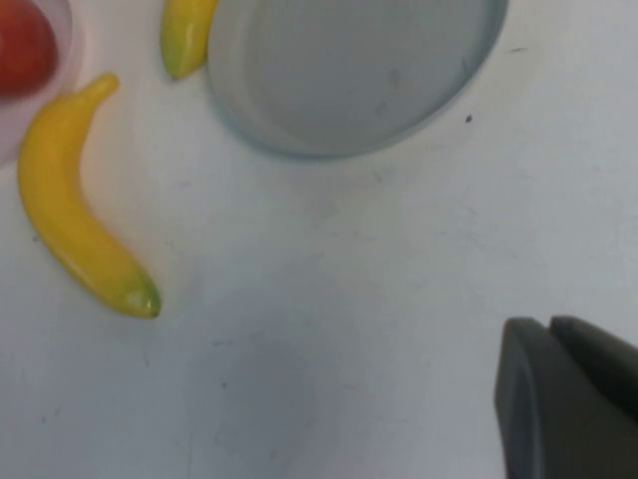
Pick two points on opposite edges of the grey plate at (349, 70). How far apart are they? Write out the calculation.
Real span ≈ 17.2 cm
Opposite edges: (208, 79), (469, 79)
Span in pixels = 469 - 208 = 261 px
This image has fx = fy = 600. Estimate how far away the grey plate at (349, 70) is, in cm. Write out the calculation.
Depth = focal length · real span / span in pixels = 600 · 17.2 / 261 = 39.5 cm
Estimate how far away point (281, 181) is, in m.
0.377
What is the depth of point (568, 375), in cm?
9.3
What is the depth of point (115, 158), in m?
0.430
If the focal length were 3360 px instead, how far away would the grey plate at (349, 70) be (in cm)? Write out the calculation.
Depth = focal length · real span / span in pixels = 3360 · 17.2 / 261 = 221.4 cm
